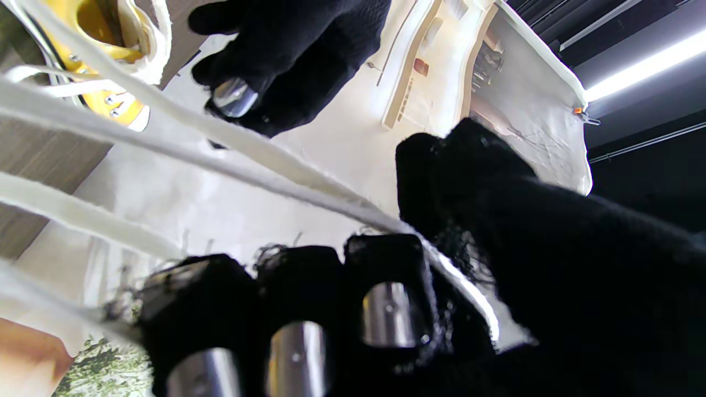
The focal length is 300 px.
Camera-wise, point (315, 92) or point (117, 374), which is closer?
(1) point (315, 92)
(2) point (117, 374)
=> 1
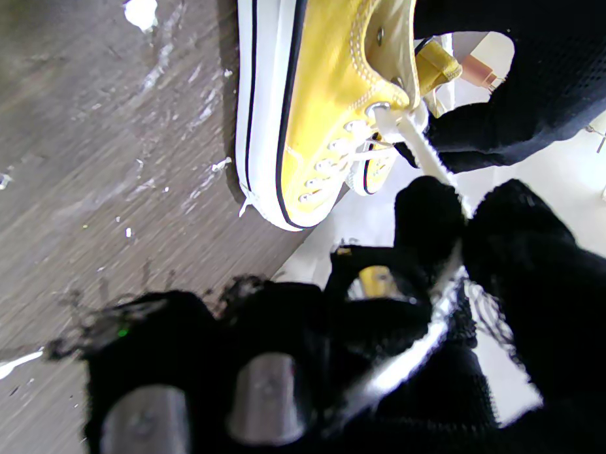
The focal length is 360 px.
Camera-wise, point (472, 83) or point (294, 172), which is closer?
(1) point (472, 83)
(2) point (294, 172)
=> 2
